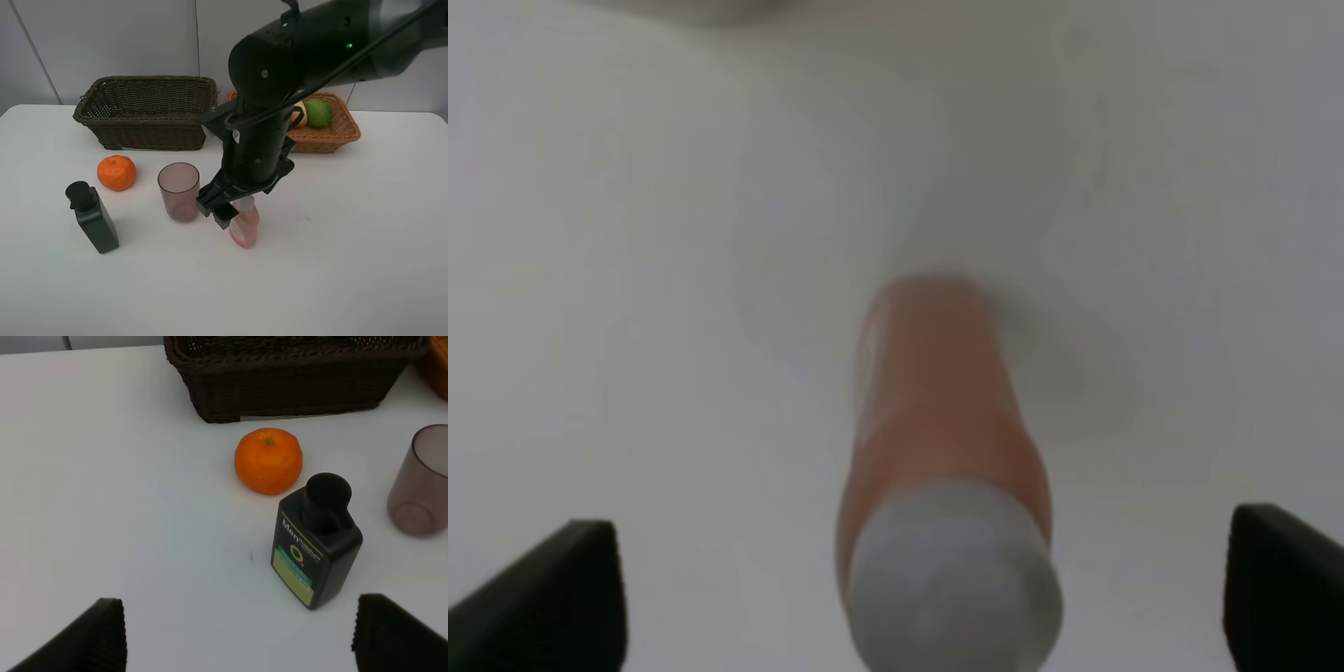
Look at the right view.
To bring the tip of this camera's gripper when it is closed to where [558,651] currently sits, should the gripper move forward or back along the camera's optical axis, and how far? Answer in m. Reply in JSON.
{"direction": "back", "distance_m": 0.019}

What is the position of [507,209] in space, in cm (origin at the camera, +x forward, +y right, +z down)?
(19.4, -8.8, -3.0)

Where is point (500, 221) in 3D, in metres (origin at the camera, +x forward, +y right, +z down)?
(0.194, -0.090, -0.027)

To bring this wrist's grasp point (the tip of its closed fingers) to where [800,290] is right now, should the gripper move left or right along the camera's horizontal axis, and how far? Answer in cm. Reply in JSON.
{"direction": "left", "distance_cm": 2.7}

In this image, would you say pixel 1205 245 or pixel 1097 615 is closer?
pixel 1205 245

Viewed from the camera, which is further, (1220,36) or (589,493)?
(589,493)

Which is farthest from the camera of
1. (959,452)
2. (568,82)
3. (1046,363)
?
(1046,363)

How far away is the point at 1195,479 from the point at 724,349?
12.4 centimetres

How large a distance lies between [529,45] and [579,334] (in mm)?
65

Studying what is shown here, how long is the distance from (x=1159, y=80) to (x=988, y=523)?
0.416 ft

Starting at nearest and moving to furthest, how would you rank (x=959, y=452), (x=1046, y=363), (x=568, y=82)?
(x=959, y=452) → (x=568, y=82) → (x=1046, y=363)

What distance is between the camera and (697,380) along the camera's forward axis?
0.206 m

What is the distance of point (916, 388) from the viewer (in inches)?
5.31

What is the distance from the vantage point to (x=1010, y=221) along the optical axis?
0.198 meters

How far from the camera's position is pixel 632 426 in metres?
0.209

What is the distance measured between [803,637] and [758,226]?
0.111m

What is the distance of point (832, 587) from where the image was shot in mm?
224

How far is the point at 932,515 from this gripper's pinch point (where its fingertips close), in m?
0.014

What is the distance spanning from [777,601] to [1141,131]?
0.149 metres

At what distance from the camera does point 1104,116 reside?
193mm

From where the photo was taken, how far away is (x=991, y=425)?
123mm

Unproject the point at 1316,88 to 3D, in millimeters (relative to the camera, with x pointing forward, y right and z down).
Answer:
(193, 96, -57)

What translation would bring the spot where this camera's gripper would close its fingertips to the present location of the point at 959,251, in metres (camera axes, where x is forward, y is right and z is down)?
(0.080, 0.011, -0.052)

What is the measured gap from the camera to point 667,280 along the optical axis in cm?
19.9

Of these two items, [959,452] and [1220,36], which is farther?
[1220,36]

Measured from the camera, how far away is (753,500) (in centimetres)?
21.6

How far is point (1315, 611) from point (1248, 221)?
0.125 m
